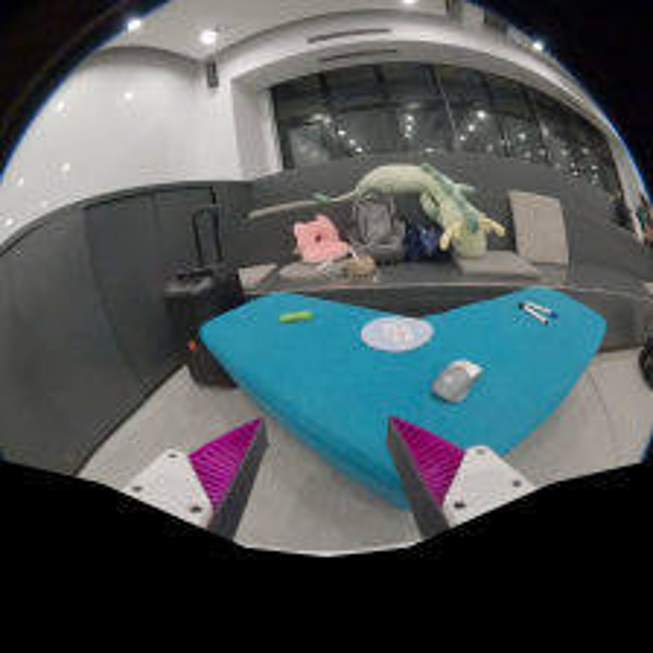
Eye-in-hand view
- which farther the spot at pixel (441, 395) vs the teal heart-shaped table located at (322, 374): the teal heart-shaped table located at (322, 374)
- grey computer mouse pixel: (456, 377)
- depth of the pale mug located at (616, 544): not found
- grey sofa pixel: (438, 263)
